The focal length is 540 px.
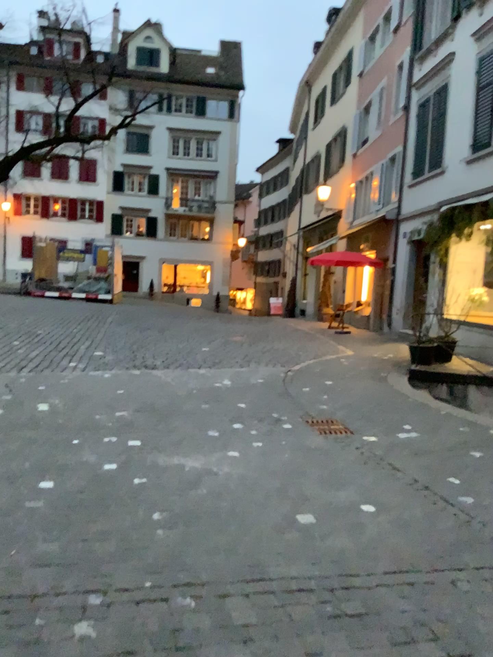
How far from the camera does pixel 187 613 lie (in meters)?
2.17

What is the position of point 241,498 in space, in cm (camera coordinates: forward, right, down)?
(343, -3, 112)

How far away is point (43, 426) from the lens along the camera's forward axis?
454 centimetres

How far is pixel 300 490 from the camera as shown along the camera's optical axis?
3656 mm

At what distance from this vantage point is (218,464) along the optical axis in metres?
4.05

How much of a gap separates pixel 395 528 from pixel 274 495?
784 mm

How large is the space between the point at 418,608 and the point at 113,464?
7.42 ft

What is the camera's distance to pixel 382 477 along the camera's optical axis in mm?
4031

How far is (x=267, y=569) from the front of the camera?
2561mm

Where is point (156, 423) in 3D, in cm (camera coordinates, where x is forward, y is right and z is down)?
(497, -82, 94)

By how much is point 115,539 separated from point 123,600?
1.78ft

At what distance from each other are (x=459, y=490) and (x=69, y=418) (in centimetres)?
327

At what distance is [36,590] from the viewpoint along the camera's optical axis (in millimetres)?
2240

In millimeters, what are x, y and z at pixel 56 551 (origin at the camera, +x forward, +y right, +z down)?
(2559, -897, 1095)

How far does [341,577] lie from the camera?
8.37ft

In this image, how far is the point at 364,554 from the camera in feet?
9.18
